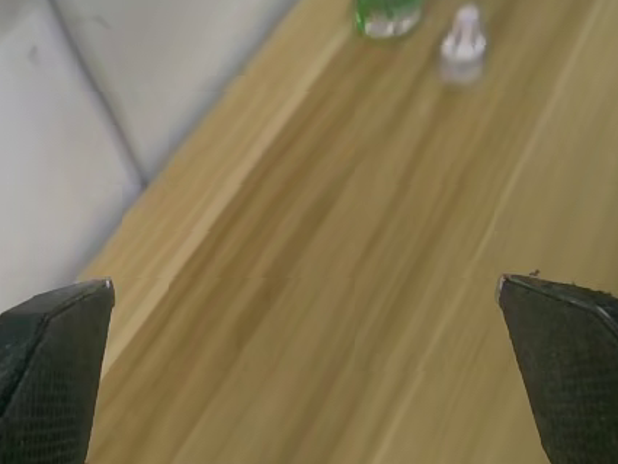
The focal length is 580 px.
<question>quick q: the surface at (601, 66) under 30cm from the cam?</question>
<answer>no</answer>
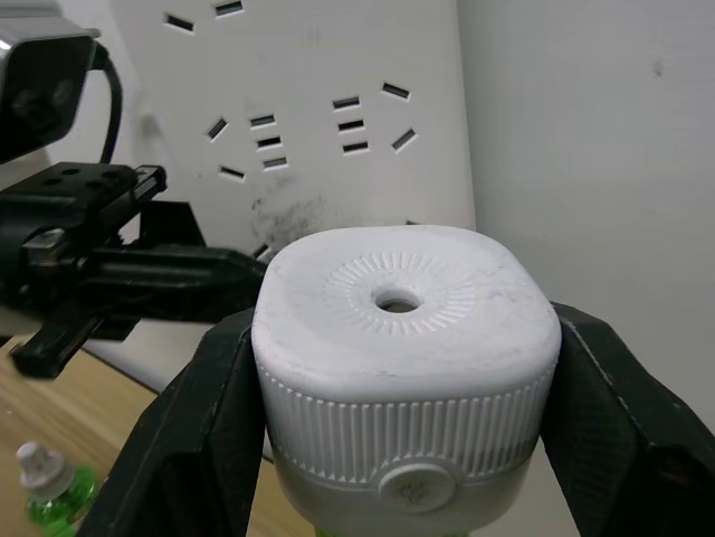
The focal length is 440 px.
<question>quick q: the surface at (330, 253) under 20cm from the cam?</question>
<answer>yes</answer>
